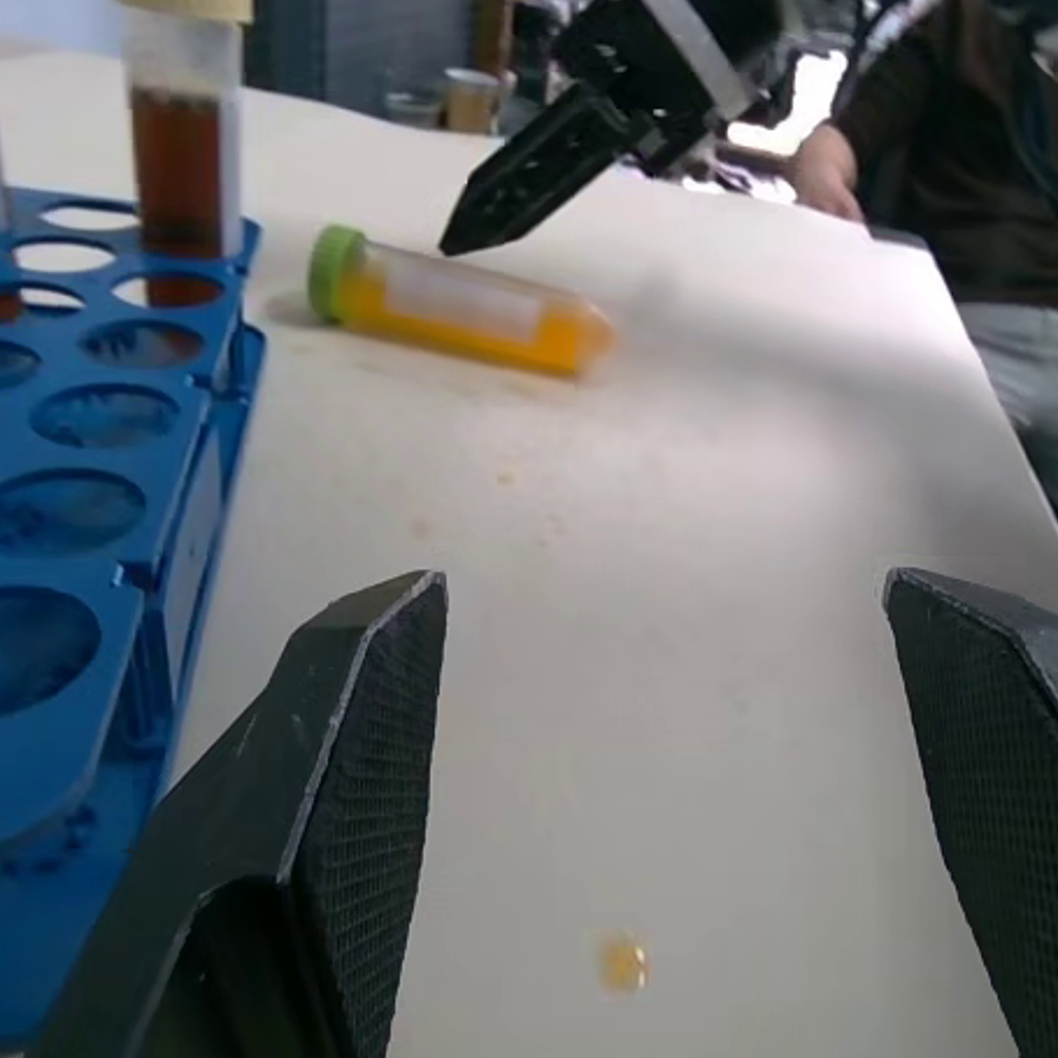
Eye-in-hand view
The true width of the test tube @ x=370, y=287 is 30 mm.
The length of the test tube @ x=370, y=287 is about 109 mm.
